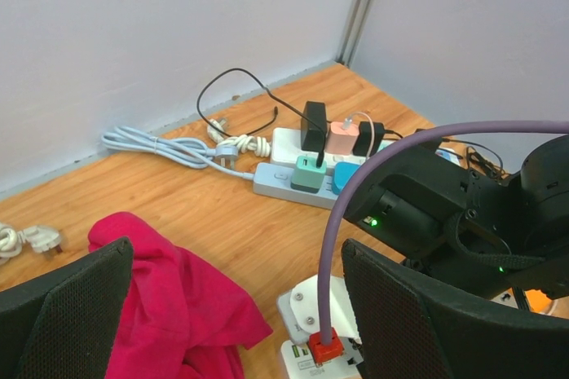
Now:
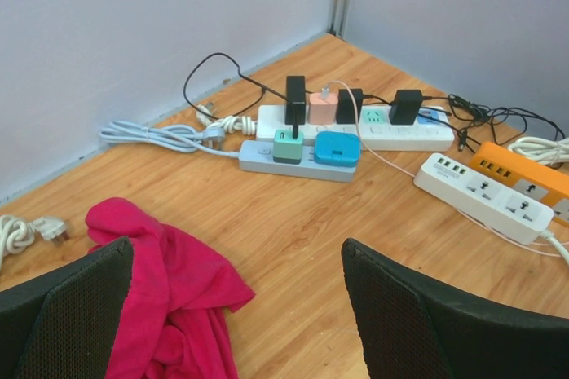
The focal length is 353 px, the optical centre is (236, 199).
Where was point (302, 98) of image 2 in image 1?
[323, 125]
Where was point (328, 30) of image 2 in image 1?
[336, 59]
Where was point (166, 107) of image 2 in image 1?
[173, 118]
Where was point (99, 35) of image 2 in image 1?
[119, 33]
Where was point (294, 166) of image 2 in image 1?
[311, 195]
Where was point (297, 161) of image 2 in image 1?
[316, 190]
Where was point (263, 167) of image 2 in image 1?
[278, 192]
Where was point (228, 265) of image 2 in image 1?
[248, 297]
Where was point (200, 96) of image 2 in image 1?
[208, 110]
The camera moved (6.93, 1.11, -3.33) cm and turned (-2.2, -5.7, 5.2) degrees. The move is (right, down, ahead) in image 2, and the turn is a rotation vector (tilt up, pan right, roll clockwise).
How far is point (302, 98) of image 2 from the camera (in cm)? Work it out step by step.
Match in image 1: (323, 125)
Lens distortion: small
Corrected for the turn = (323, 125) rotated by (2.2, 5.7, -5.2) degrees = (354, 99)
Shift in x = 354 - 302 = 52 px
Pixels from centre = 354 - 236 = 118 px
Depth = (focal length * move right - pixels from centre * move ahead) / shift = (353 * 6.93 - 118 * (-3.33)) / 52 = (2446.29 - (-392.94)) / 52 = 2839.23 / 52 = 54.6 cm
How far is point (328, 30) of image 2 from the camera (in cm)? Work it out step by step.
Match in image 1: (336, 59)
Lens distortion: small
Corrected for the turn = (336, 59) rotated by (2.2, 5.7, -5.2) degrees = (363, 28)
Shift in x = 363 - 328 = 35 px
Pixels from centre = 363 - 236 = 127 px
Depth = (focal length * move right - pixels from centre * move ahead) / shift = (353 * 6.93 - 127 * (-3.33)) / 35 = (2446.29 - (-422.91)) / 35 = 2869.2 / 35 = 82.0 cm
